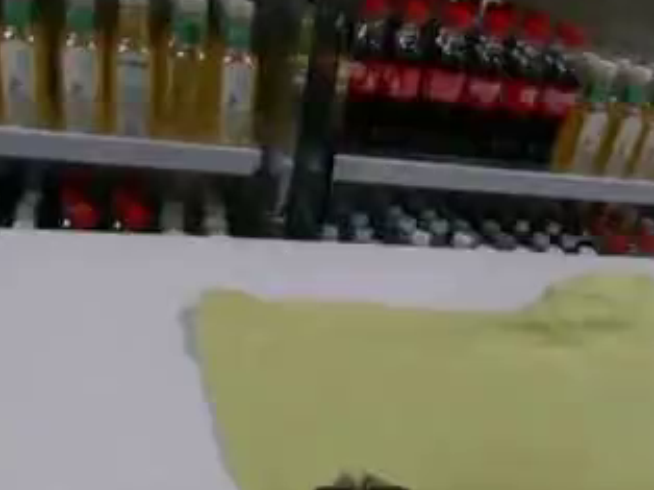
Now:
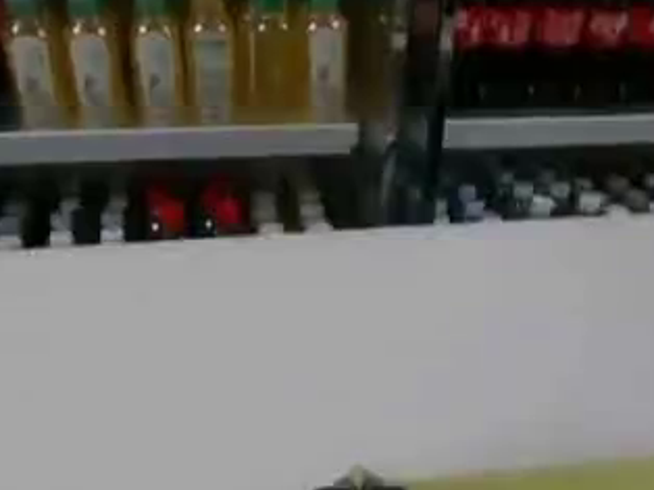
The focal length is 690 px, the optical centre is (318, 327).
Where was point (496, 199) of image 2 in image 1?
[383, 229]
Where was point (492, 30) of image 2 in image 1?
[385, 81]
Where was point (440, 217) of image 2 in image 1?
[331, 240]
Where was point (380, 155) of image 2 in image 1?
[279, 179]
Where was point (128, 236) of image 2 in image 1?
[41, 226]
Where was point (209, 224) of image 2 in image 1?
[118, 224]
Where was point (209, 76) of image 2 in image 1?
[129, 91]
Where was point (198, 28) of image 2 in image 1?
[122, 47]
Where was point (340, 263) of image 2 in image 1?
[211, 261]
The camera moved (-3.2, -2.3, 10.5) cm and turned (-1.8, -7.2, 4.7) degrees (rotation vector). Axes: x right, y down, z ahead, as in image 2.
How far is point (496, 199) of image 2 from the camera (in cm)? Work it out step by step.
Match in image 1: (383, 229)
Lens distortion: small
Without the rotation = (383, 229) rotated by (1.8, 7.2, -4.7) degrees = (463, 196)
Parallax in x = 463 − 496 = -33 px
Pixels from centre = 463 − 318 = 145 px
Depth = (focal length × move right − pixels from centre × move ahead) / parallax = (690 × (-3.2) − 145 × 10.5) / (-33) = (-2208 − 1522.5) / (-33) = -3730.5 / (-33) = 113.0 cm
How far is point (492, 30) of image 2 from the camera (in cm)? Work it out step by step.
Match in image 1: (385, 81)
Lens distortion: small
Without the rotation = (385, 81) rotated by (1.8, 7.2, -4.7) degrees = (453, 43)
Parallax in x = 453 − 492 = -39 px
Pixels from centre = 453 − 318 = 135 px
Depth = (focal length × move right − pixels from centre × move ahead) / parallax = (690 × (-3.2) − 135 × 10.5) / (-39) = (-2208 − 1417.5) / (-39) = -3625.5 / (-39) = 93.0 cm
